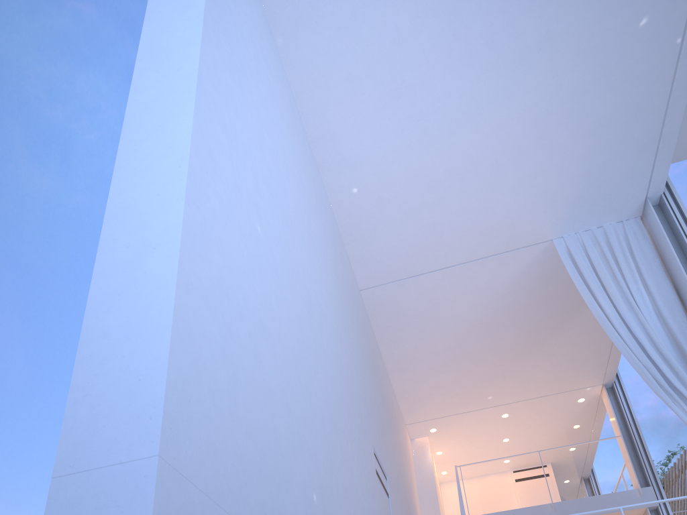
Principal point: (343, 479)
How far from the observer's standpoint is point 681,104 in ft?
8.94

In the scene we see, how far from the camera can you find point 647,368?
9.30 ft

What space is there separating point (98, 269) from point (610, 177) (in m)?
3.04

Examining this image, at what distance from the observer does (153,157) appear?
1214 millimetres

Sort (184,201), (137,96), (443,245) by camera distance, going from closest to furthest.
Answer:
1. (184,201)
2. (137,96)
3. (443,245)

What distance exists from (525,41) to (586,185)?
2.94ft

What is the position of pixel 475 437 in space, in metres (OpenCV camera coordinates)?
(1.30, -0.41, 5.43)

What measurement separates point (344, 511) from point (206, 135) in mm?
1201

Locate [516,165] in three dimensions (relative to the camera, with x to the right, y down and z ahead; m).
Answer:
(0.93, -1.68, 2.95)

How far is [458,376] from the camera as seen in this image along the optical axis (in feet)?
14.9

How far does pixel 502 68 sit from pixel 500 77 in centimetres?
4

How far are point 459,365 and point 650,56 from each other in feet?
7.24

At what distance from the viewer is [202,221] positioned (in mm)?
1181

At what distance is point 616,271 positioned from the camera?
3.13 metres

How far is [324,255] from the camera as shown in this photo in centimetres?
257

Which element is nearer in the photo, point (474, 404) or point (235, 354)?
point (235, 354)

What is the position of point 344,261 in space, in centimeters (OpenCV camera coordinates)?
(1, -126, 319)

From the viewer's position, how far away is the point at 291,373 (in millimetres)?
1645

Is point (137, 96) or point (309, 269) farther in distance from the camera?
point (309, 269)

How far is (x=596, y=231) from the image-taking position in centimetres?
331

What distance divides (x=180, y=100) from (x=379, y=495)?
1.95 m

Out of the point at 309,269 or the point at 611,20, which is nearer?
the point at 309,269

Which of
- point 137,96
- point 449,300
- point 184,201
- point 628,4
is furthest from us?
point 449,300
